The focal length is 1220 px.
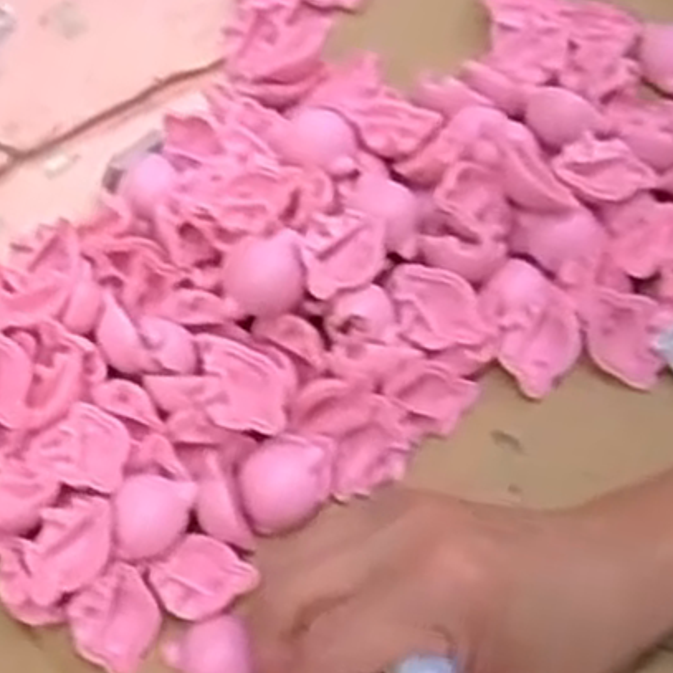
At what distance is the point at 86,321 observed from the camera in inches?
17.80

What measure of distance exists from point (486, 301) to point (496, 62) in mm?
119

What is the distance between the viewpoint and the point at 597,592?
36.5cm

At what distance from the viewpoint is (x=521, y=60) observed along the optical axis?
0.517m

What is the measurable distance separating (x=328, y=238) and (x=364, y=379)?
0.054m

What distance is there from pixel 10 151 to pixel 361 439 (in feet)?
0.686

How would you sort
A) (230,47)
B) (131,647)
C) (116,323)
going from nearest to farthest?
1. (131,647)
2. (116,323)
3. (230,47)

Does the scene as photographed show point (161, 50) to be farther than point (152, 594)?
Yes

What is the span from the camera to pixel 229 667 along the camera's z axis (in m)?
0.396

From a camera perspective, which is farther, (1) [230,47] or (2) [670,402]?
(1) [230,47]

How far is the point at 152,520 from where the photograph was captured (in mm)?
407

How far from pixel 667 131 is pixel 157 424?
22.6 centimetres

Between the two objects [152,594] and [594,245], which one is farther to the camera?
[594,245]

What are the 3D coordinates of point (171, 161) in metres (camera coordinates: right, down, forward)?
(-0.069, -0.073, 0.504)

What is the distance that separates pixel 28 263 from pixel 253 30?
0.152 meters

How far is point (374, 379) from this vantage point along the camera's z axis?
43.3 cm

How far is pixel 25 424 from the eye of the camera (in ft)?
1.416

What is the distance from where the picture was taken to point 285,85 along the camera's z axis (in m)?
0.511

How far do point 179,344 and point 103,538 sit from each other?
0.080m

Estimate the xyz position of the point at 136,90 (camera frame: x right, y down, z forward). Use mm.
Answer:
(-93, -115, 564)

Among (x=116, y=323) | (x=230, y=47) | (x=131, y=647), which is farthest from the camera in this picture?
(x=230, y=47)

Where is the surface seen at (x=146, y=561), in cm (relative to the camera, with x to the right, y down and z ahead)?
(-6.4, 7.6, 40.7)

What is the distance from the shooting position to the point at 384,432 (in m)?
0.433
